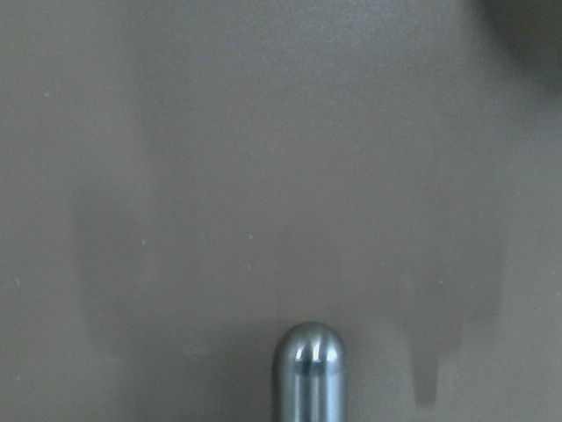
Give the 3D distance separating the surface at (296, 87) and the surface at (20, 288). ~13.0 cm
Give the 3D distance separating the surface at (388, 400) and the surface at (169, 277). ~9.7 cm
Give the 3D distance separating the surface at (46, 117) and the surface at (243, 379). ~12.3 cm
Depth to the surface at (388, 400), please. ~15.7 cm
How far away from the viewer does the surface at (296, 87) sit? ~14.5 cm
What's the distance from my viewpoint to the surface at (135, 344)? ~15.8 cm
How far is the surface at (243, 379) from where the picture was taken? ~15.8 cm
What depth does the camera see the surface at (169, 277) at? ~15.4 cm
